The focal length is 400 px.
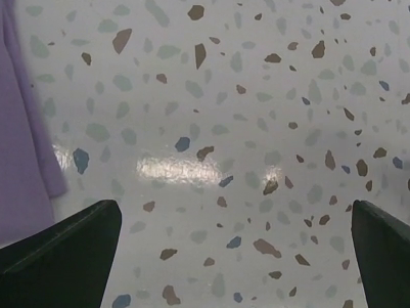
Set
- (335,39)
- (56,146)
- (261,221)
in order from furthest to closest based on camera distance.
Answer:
(335,39), (261,221), (56,146)

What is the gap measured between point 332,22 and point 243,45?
117mm

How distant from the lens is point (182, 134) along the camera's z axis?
379 mm

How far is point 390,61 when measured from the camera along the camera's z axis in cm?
45.0

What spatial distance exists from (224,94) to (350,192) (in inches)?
6.67

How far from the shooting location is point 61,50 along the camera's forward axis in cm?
36.5

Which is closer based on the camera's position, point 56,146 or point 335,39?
point 56,146

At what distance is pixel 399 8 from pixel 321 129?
0.202 metres

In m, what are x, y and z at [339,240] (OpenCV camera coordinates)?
(0.138, 0.090, 0.401)

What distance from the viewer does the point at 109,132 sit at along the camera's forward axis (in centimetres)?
36.4

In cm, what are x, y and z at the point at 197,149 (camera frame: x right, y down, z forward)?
(-0.6, -0.5, 38.0)

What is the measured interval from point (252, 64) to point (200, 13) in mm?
73

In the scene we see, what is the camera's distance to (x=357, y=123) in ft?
1.398

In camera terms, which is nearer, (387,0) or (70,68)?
(70,68)

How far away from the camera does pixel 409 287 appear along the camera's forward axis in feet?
0.296

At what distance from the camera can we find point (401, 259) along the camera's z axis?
9.5 centimetres

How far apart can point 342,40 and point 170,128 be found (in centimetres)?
22.4

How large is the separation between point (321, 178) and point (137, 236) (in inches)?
7.53

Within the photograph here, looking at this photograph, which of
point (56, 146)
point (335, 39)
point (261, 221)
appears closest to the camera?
point (56, 146)

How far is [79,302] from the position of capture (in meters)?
0.119

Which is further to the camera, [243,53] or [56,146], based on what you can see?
[243,53]

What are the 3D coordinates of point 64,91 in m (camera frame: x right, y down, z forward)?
(-0.121, -0.054, 0.360)

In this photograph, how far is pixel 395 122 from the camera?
0.439 meters
